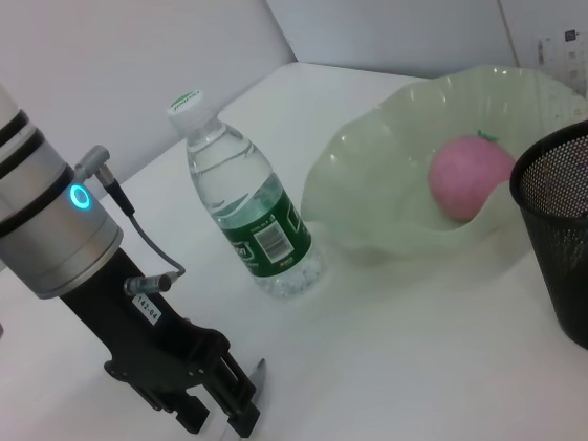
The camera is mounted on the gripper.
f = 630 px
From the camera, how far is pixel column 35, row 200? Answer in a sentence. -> It's about 31.8 centimeters away.
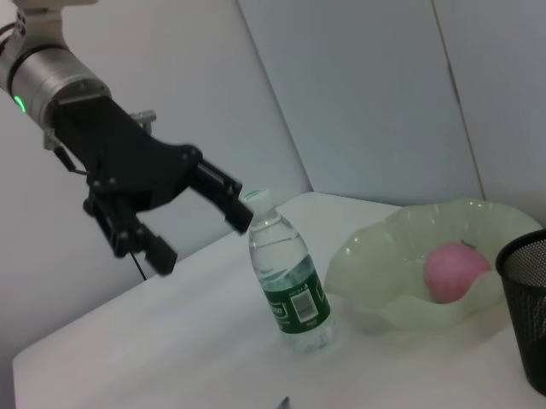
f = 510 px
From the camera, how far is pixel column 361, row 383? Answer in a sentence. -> It's about 47.2 centimeters away.
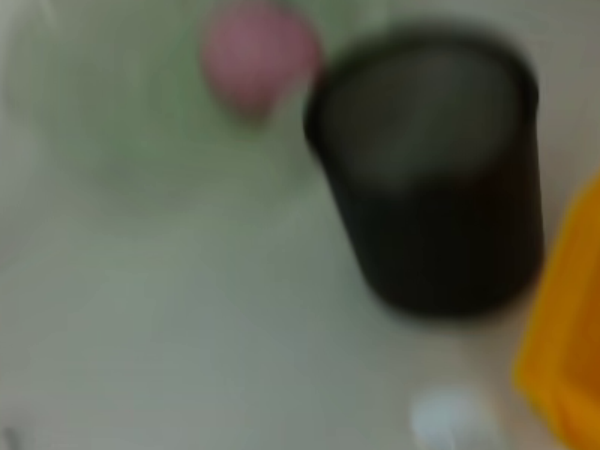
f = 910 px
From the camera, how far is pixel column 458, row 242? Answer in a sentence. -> It's about 33.9 centimeters away.
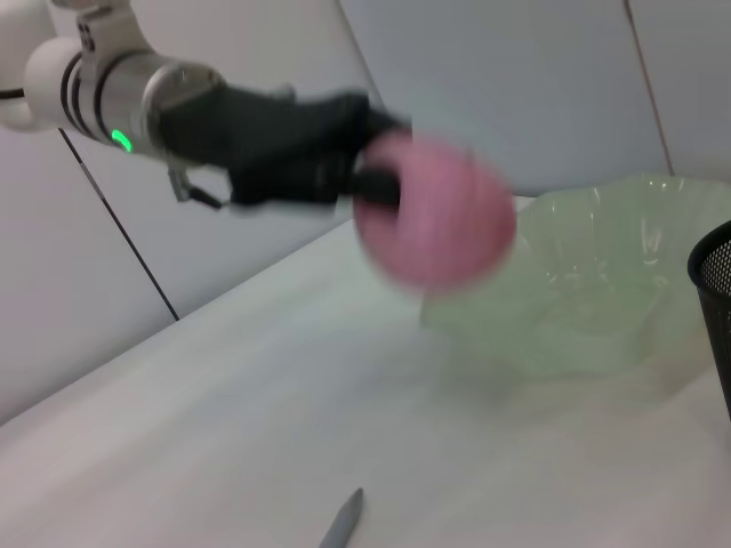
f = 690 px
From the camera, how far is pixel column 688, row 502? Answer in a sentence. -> It's about 32.1 centimeters away.
